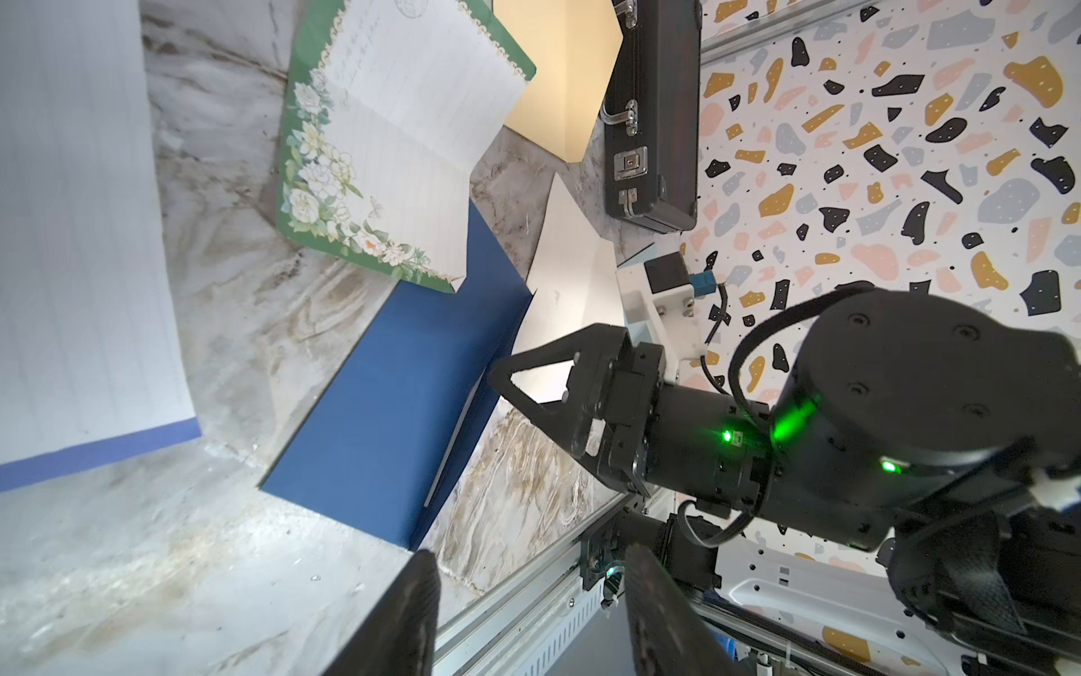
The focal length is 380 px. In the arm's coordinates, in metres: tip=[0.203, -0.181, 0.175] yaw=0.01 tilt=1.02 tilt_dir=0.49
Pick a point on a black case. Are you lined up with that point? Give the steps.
Black case: at (651, 193)
Going straight down, the gripper lands at: (264, 449)
Offset right in the image ~ 0.364 m
Offset up in the image ~ 0.195 m
Image right, in the arm's axes = (cos(yaw), sin(yaw)) = (cos(0.01), sin(0.01)) = (1.000, 0.010)
Image up, in the arm's axes = (-sin(yaw), cos(yaw)) = (-0.010, 1.000)
Move = offset right * image right + offset up * image up = 0.364 * (1.000, 0.010) + 0.195 * (-0.010, 1.000) = (0.362, 0.199) m
Goal = tip + move = (0.203, -0.181) + (0.362, 0.199) = (0.565, 0.018) m
Distance to move = sqrt(0.362**2 + 0.199**2) = 0.413 m
Lined up (within 0.02 m)? 0.413 >= 0.02, so no
